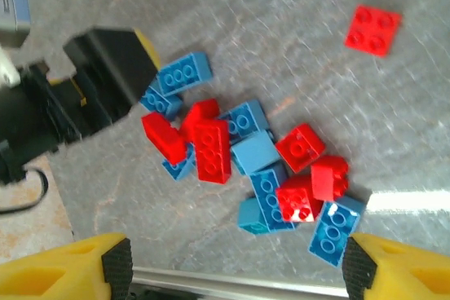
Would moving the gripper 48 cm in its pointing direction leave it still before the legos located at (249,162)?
No.

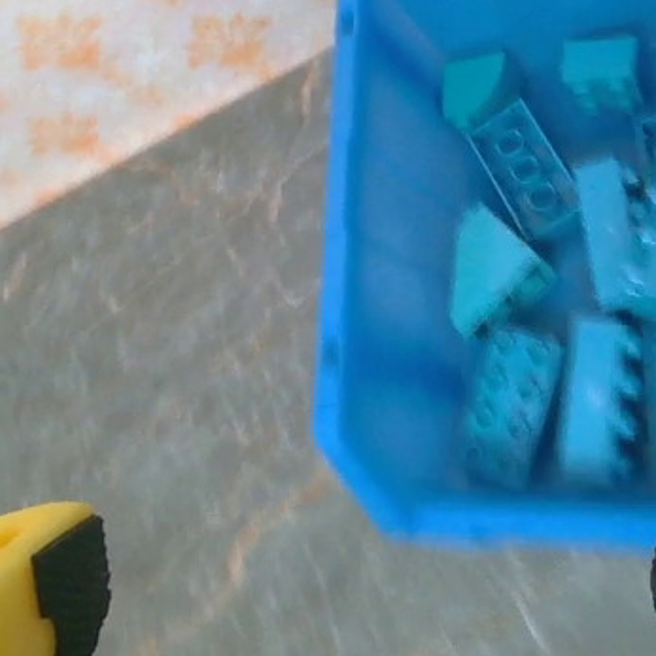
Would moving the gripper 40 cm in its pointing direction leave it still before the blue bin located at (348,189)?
No.

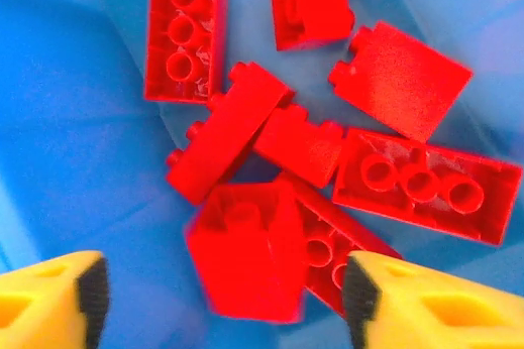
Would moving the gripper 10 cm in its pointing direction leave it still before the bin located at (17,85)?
No.

